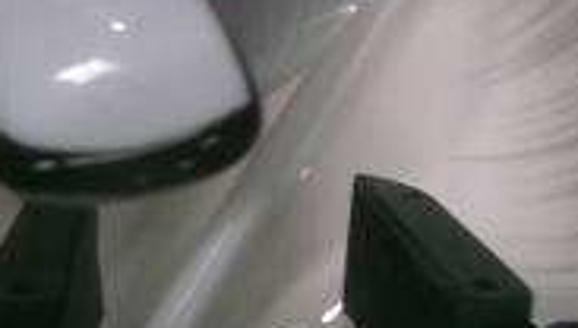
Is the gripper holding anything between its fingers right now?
No, there is nothing visibly held between the gripper's fingers.
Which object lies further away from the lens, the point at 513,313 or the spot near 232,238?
the spot near 232,238
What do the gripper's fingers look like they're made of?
Probably dark plastic or rubber
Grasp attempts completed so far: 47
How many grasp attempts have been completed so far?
So far, 47 grasp attempts have been completed.
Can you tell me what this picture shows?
It is a blurry close-up of two dark gripper fingers near a pale, glossy surface with a raised diagonal edge, and a shiny white object with a dark rim at the upper left.
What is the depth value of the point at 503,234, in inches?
5.2 inches
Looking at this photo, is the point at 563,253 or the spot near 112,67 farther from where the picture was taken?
the point at 563,253
